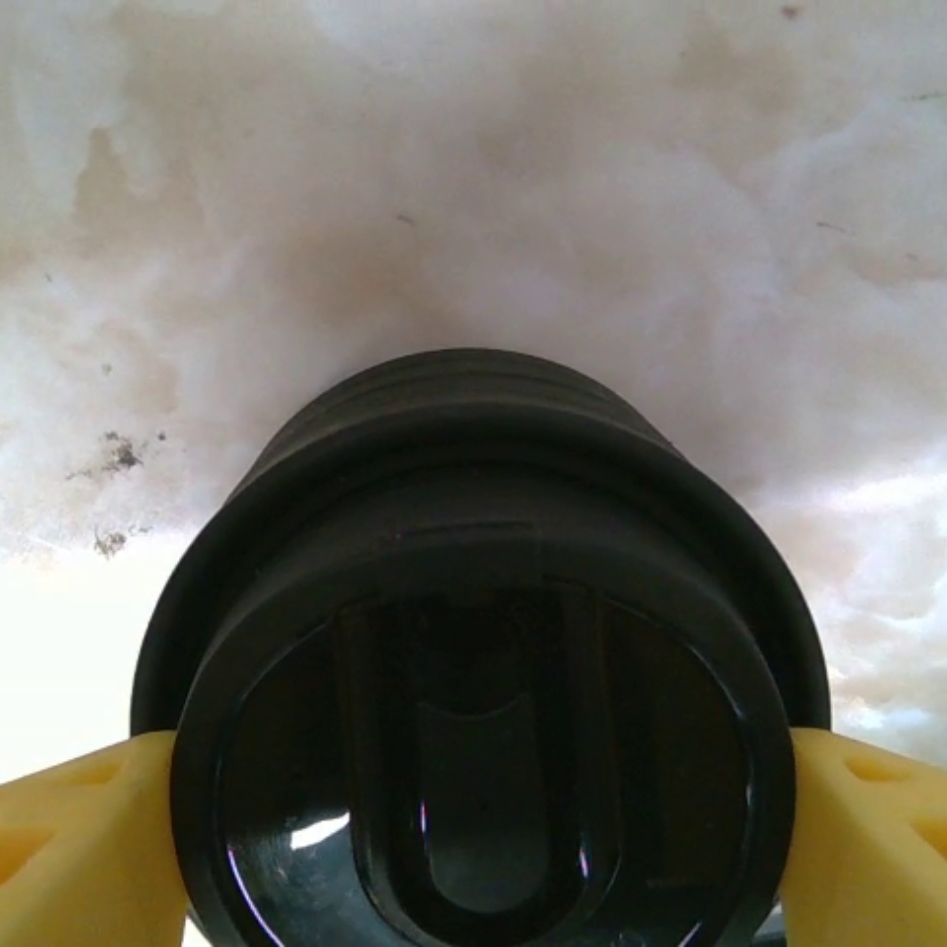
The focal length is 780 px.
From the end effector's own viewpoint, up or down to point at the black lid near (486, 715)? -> Up.
